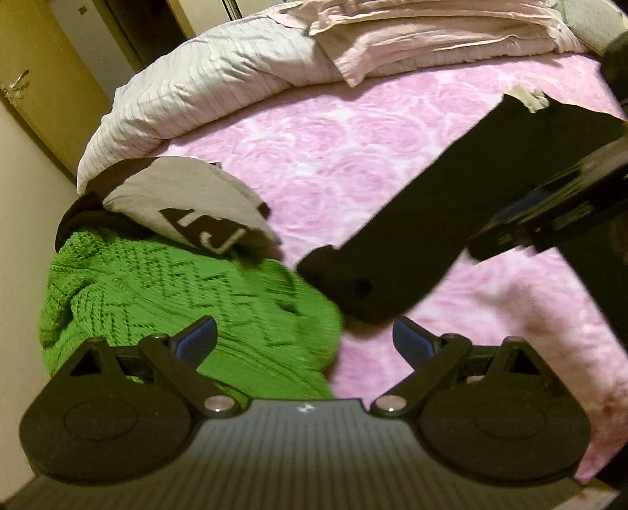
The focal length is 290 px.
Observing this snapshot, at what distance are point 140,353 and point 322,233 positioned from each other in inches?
11.61

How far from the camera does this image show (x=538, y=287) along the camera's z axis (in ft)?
0.82

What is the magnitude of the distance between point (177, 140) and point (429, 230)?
0.53 meters

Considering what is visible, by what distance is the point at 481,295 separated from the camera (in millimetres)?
268

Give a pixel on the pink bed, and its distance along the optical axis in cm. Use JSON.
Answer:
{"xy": [373, 149], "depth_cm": 41.9}

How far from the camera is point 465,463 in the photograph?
0.04 meters

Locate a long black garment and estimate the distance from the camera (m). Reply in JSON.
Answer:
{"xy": [412, 235], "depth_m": 0.322}

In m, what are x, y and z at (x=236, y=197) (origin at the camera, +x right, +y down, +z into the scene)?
(-0.086, -0.071, 0.344)

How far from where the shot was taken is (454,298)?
0.903 feet

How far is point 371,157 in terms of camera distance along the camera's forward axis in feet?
1.35

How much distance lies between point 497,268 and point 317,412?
0.982 ft

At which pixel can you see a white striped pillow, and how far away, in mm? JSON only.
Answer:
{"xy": [196, 90], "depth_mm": 473}

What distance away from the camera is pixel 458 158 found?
0.37m

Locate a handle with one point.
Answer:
(24,74)

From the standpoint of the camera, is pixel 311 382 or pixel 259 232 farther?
pixel 259 232

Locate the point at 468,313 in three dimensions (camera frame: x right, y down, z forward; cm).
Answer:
(16.2, 5.7, 26.3)

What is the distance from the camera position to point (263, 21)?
546 millimetres

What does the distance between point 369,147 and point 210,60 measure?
37.3 cm

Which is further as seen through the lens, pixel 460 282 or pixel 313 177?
pixel 313 177

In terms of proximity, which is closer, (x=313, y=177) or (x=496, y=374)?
(x=496, y=374)

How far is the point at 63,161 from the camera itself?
104.9 cm

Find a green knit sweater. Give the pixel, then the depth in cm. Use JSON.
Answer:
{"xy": [176, 297], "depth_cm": 21.9}

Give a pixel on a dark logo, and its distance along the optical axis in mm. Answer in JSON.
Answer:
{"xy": [201, 228], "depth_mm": 256}
